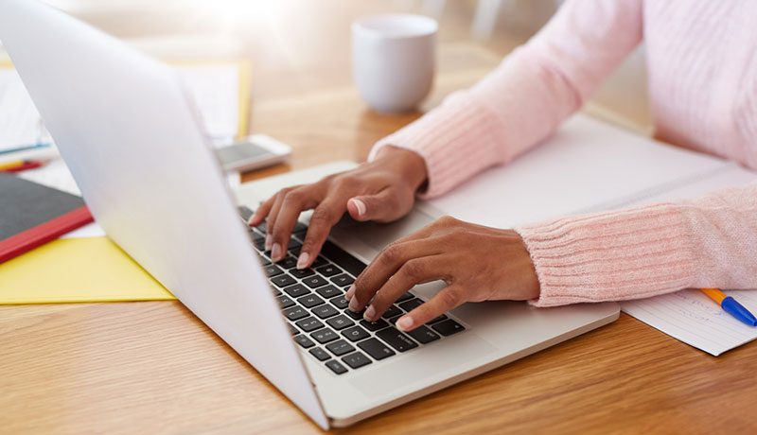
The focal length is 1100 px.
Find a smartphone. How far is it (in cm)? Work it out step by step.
Position in the image: (253, 153)
Endpoints: (219, 158), (290, 147)
Span in the image = sqrt((290 - 219)^2 + (158 - 147)^2) = 72 px
Physical span ≈ 7.2 cm
Depth = focal length * physical span / span in the image = 1100 * 7.2 / 72 = 110.0 cm
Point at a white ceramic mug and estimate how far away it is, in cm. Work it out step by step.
Position in the image: (394, 60)
Endpoints: (390, 111), (396, 14)
Span in the image = sqrt((396 - 390)^2 + (111 - 14)^2) = 97 px
Physical span ≈ 10.6 cm
Depth = focal length * physical span / span in the image = 1100 * 10.6 / 97 = 120.2 cm
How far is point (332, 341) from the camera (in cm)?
74.7
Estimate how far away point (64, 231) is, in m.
0.93
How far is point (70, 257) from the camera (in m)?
0.89
